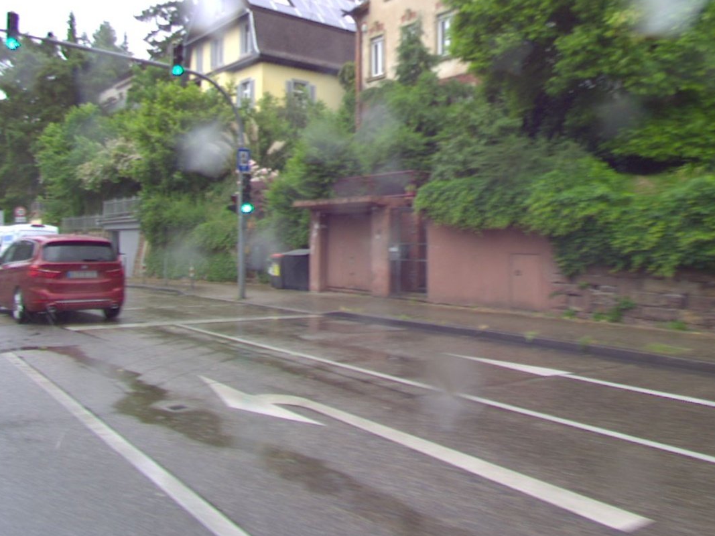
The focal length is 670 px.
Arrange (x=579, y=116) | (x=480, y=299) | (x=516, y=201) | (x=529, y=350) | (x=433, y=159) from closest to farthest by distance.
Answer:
(x=529, y=350)
(x=516, y=201)
(x=480, y=299)
(x=579, y=116)
(x=433, y=159)

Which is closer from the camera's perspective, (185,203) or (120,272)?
(120,272)

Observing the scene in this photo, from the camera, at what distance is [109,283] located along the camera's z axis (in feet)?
40.1

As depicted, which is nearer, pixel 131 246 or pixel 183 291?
pixel 183 291

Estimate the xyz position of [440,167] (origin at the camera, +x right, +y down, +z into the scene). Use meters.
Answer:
(1.89, -2.20, 15.00)

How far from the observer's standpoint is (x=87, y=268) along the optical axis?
1197 cm

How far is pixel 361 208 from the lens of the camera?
55.3ft

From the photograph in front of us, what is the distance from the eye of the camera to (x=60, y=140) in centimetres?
4050

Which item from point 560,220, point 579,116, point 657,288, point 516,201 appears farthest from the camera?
point 579,116

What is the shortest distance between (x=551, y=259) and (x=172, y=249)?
18576 millimetres

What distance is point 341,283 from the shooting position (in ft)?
59.4

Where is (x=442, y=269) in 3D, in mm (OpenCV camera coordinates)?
(1883, 14, 14668)

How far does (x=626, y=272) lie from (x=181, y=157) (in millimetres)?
21490

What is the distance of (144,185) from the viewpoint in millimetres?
29289

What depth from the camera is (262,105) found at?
34550 mm

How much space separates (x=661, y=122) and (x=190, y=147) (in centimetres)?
1913

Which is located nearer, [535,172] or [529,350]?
[529,350]

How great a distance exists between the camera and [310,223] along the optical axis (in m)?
18.8

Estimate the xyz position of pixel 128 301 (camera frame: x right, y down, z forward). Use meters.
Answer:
(-4.17, 0.57, 12.39)

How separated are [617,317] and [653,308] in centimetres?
66

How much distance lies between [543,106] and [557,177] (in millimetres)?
7522

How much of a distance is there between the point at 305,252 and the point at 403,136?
4.46m

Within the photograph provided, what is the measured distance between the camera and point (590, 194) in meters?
11.3
